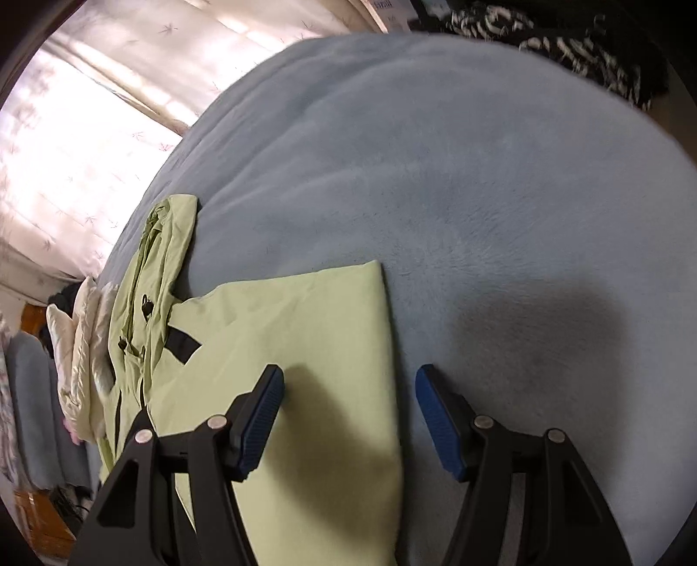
(1) How long would a straight line from point x=523, y=308 to point x=187, y=100 be? In centimetres, please. Round it.
Solution: 116
(2) Find the depth of point x=523, y=308. In centimetres, please. Round it.
Solution: 9
(3) What distance separates point x=226, y=333 from the camera? In centimetres, please. Round it.
Solution: 17
(4) how far apart point x=242, y=226 and point x=179, y=172
In centimetres, please. Round it.
Solution: 45
(5) please estimate depth for point x=509, y=97
In centimetres, please. Round it.
Solution: 11
(6) Quick check: how far is point x=428, y=413 from point x=226, y=333? In centimetres, please. Round it.
Solution: 14
(7) What distance is point x=187, y=100 from the camera at? In centimetres, please. Round it.
Solution: 65
